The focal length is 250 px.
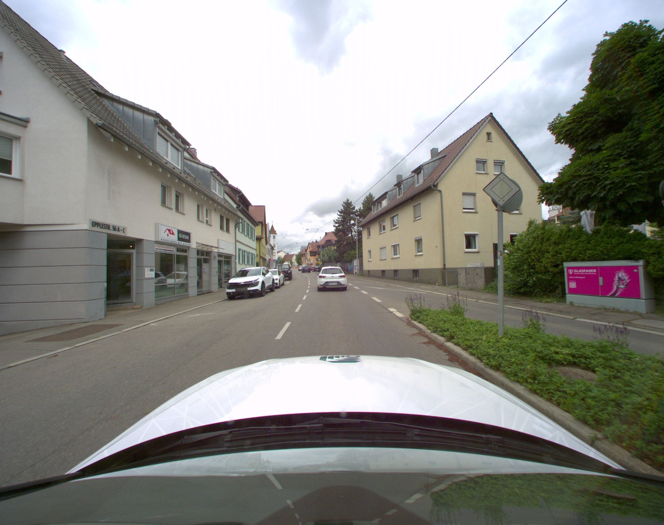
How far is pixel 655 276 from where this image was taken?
6.97m

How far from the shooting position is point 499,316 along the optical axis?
7.25 meters

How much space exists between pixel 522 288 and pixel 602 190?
4.62 meters

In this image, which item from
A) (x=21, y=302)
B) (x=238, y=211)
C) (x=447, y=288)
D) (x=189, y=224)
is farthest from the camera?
(x=238, y=211)

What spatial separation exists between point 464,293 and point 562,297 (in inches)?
153

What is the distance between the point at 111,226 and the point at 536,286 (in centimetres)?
1657

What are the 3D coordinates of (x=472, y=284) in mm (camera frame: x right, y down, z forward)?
(7860, 1327, 14384)

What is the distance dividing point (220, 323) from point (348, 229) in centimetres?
3395

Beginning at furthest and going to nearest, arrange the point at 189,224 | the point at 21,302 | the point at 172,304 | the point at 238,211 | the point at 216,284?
the point at 238,211 > the point at 216,284 > the point at 189,224 > the point at 172,304 > the point at 21,302

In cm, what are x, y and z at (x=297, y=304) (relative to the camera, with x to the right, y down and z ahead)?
(-154, 167, 976)

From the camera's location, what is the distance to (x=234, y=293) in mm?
12496

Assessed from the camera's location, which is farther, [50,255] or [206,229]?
[206,229]

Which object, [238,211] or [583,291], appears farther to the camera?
[238,211]

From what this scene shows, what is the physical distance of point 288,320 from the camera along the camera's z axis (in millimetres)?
6915

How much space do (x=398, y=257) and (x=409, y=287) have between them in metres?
6.80

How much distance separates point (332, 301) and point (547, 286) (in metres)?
8.69

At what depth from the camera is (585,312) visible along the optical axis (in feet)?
25.4

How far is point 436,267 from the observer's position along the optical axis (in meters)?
17.8

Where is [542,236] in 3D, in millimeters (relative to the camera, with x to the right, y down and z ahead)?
(8551, -998, 10301)

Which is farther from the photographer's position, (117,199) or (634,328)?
(117,199)

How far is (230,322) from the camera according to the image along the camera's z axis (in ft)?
23.2

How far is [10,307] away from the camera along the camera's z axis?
25.5 feet

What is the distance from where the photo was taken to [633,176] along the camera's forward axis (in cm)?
720
